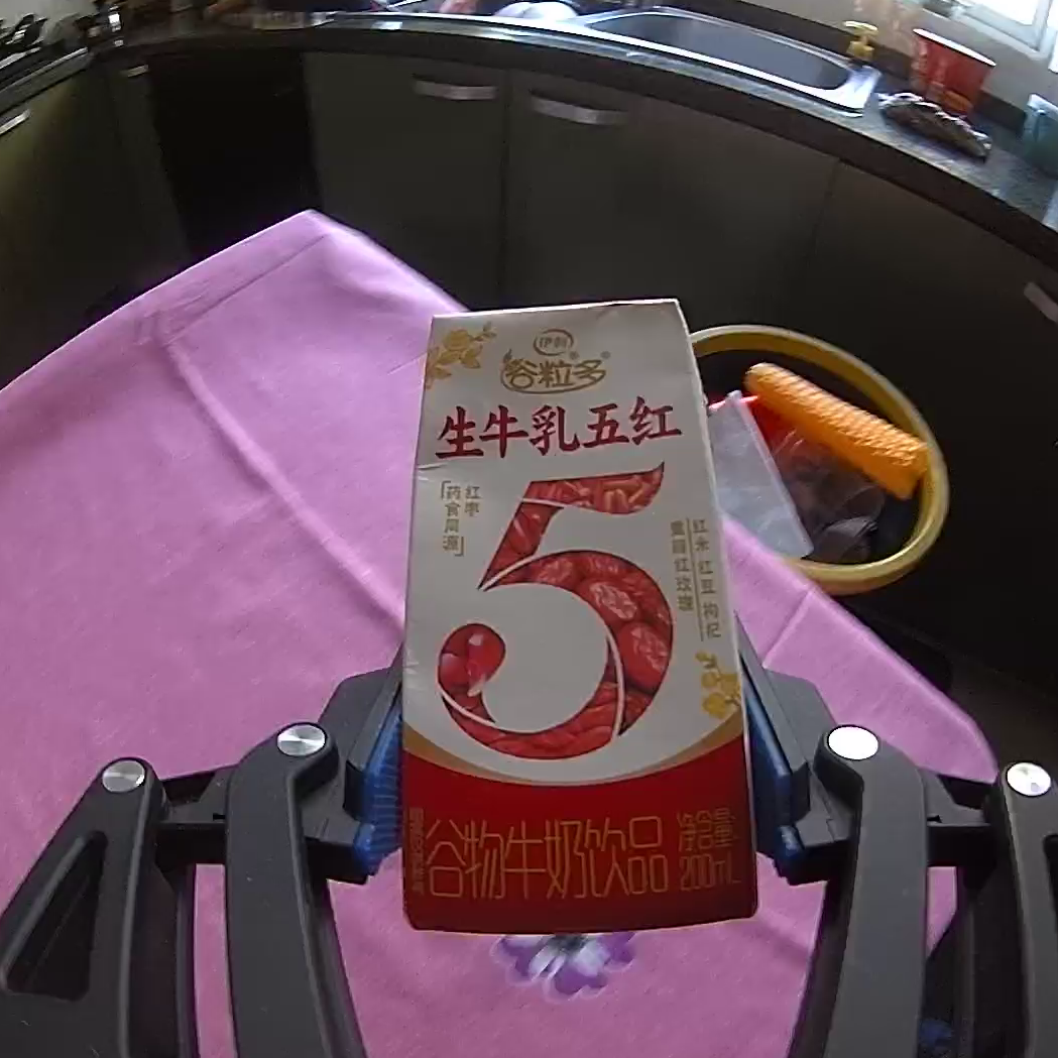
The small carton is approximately 5.0 centimeters in width.
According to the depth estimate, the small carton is 8.6 centimeters from the camera.
